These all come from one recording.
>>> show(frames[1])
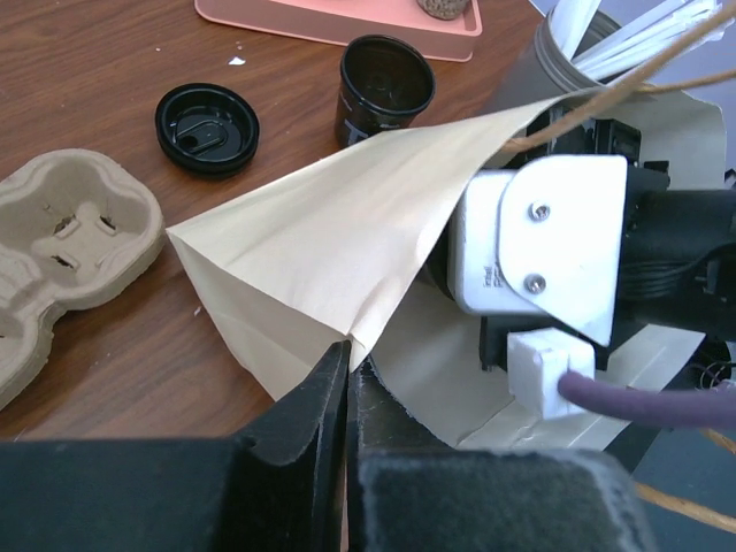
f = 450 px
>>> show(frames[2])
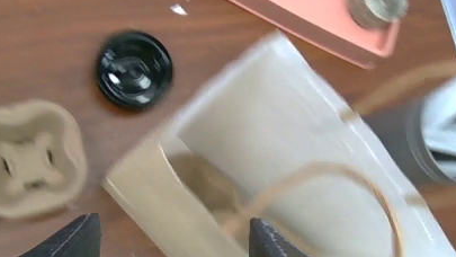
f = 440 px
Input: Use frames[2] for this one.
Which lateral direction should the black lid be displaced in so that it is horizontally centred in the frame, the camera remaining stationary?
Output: right
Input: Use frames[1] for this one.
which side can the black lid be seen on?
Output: left
